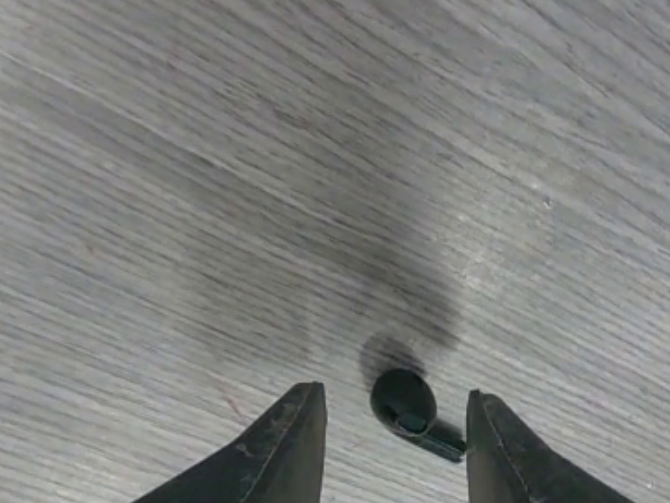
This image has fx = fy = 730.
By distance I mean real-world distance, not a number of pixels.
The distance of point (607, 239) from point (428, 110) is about 4.9 cm.
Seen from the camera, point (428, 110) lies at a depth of 13.9 cm.
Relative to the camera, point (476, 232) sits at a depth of 14.9 cm.
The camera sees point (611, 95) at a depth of 14.0 cm.
